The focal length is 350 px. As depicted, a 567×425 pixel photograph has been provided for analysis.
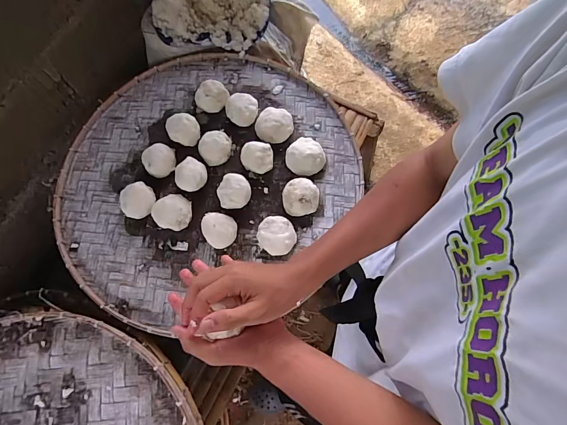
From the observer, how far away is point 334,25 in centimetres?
177.9

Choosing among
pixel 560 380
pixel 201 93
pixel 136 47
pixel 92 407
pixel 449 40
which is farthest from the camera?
pixel 449 40

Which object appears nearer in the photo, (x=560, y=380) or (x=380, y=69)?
(x=560, y=380)

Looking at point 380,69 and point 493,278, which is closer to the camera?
point 493,278

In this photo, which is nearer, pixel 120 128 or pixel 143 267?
pixel 143 267

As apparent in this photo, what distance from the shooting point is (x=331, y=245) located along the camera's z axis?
1.452 feet

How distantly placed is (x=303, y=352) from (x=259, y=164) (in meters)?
0.463

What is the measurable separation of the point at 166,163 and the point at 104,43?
0.361m

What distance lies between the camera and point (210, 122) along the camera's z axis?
861 millimetres

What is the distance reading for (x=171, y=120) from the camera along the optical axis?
81.5 centimetres

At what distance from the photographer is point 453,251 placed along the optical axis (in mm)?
285

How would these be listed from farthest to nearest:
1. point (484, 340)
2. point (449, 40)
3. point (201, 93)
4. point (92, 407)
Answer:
point (449, 40), point (201, 93), point (92, 407), point (484, 340)

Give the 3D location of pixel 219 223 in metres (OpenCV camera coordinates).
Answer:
(-0.137, 0.024, 0.743)

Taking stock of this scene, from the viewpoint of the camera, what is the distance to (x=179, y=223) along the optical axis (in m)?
0.769

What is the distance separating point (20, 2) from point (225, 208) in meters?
0.559

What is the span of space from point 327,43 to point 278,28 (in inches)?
28.81

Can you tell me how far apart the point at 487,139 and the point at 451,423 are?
8.99 inches

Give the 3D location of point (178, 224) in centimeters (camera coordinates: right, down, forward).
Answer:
(-23.2, 2.6, 76.9)

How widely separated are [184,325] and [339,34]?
1.751 metres

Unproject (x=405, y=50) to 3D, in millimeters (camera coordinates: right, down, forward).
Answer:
(581, -773, 1666)

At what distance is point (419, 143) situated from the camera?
1.529 meters

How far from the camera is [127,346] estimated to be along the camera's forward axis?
2.279 feet

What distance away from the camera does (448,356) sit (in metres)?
0.256
